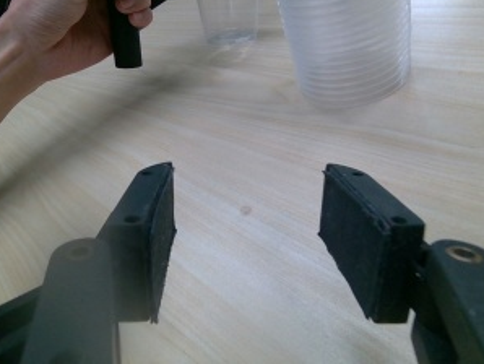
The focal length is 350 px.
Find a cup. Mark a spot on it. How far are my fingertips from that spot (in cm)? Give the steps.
Where the fingertips would meet: pixel (244, 195), depth ≈ 11.2 cm
Cup: pixel (345, 10), depth ≈ 17.5 cm
Forward = object depth - fingertip depth = 17.5 - 11.2 = 6.3 cm
Right of the fingertips ≈ 5.5 cm
Down from the fingertips ≈ -8.8 cm
Straight-line distance = √(forward² + right² + down²) = √(6.3² + 5.5² + (-8.8)²) = 12.1 cm
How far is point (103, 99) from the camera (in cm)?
35.8
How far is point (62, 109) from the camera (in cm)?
37.7
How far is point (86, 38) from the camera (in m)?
0.28
